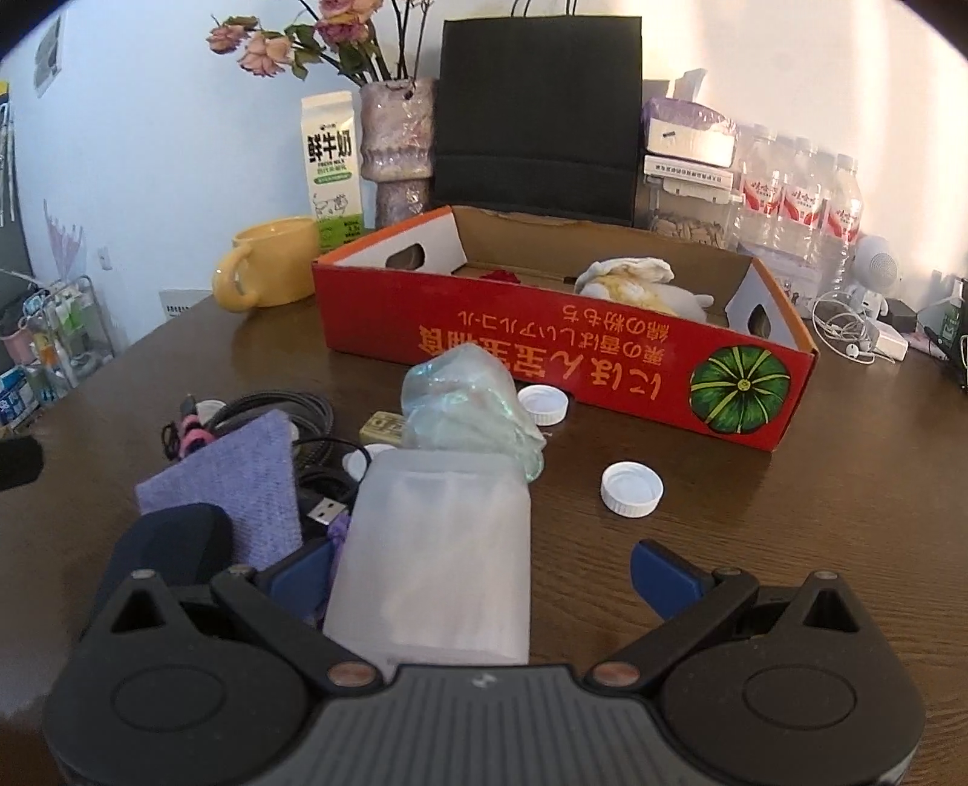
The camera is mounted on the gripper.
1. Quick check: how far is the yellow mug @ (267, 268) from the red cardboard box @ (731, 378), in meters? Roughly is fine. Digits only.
0.41
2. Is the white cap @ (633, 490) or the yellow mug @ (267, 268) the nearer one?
white cap
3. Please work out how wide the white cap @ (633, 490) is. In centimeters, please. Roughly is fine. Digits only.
3
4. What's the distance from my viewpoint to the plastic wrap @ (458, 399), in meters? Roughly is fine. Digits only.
0.18
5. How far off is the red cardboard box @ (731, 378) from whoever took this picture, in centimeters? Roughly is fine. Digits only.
22
